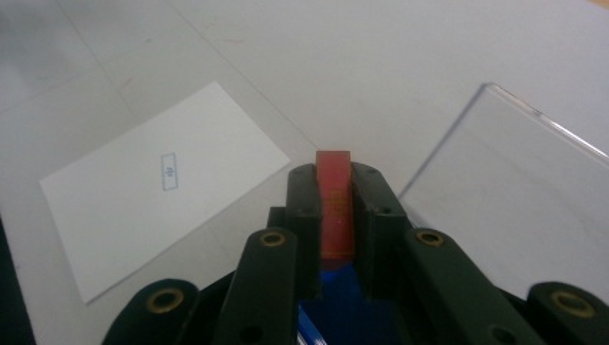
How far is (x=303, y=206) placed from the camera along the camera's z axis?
0.08m

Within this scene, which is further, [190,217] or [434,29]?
[434,29]

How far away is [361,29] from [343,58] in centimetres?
4.3

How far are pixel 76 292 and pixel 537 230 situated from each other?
27.5 centimetres

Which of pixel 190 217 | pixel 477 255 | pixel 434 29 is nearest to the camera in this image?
pixel 477 255

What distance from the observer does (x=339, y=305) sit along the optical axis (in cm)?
15.5

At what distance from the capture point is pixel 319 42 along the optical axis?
0.28 meters

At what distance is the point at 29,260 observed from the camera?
0.637 feet

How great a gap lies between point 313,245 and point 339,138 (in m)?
0.16

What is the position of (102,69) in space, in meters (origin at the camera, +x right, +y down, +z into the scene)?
(-0.182, -0.093, 0.281)

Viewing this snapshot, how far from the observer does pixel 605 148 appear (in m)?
0.21

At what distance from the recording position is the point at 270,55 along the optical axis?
0.910ft

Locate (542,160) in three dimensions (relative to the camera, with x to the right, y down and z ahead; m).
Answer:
(0.160, -0.008, 0.208)

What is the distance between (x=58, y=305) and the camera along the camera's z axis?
17.9 centimetres

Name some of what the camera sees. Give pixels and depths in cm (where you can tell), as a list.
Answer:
- see-through flat plate [516,194]
- thin red slip [335,199]: 9.6 cm

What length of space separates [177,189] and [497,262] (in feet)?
0.67

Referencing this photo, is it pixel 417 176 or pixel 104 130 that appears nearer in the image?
pixel 417 176

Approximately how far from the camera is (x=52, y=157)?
9.21 inches
